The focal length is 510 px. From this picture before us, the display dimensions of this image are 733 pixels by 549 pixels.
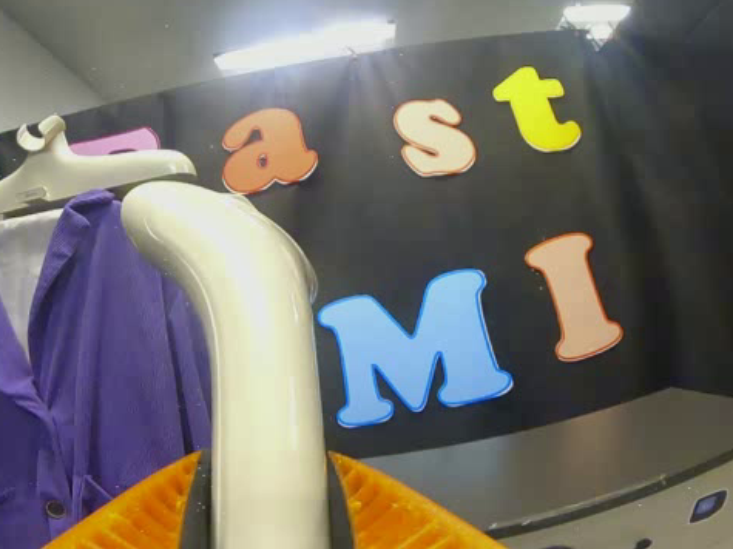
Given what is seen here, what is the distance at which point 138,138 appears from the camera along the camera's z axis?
43.84 inches

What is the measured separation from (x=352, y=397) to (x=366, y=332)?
0.492ft

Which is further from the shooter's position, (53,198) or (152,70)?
(152,70)

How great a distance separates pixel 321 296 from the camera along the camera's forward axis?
1034 mm

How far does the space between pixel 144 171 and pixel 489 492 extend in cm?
55.8

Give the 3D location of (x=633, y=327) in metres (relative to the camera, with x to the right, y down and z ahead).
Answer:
(0.555, 0.133, 0.937)

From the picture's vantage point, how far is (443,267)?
1.03 meters

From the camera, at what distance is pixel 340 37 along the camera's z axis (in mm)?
2676

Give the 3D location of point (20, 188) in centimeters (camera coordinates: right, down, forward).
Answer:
(-41.9, -11.6, 50.6)

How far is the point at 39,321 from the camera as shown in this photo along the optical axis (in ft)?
1.43

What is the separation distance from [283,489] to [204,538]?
2.3cm

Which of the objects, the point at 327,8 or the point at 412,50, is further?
the point at 327,8

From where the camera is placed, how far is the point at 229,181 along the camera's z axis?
111.7cm

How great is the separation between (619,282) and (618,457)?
22.43 inches

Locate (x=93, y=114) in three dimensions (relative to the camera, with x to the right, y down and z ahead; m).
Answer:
(-0.709, -0.483, 1.130)

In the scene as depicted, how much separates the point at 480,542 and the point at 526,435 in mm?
635

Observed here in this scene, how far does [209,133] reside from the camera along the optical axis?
1.15 meters

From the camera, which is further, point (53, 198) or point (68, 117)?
point (68, 117)

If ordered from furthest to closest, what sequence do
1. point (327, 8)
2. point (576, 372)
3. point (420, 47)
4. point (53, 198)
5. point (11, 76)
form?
point (327, 8) → point (11, 76) → point (420, 47) → point (576, 372) → point (53, 198)

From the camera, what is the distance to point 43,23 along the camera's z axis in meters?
2.04

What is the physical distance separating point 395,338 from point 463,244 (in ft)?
0.85

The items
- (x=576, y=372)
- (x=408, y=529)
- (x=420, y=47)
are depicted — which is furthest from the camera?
(x=420, y=47)

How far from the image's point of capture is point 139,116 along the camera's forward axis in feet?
3.73
